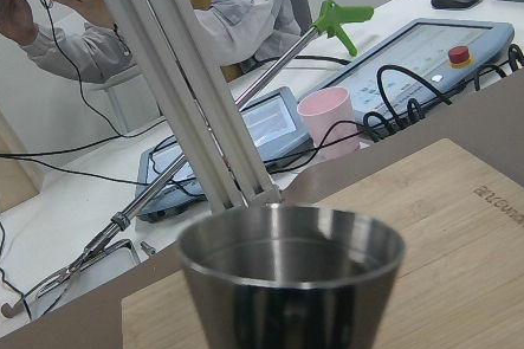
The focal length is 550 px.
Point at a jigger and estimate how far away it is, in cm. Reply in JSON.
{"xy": [284, 288], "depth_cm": 11.8}
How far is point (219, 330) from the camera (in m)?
0.128
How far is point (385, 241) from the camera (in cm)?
14.6
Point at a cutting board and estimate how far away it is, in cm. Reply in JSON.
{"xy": [503, 312], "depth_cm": 32.8}
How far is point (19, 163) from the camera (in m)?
1.097
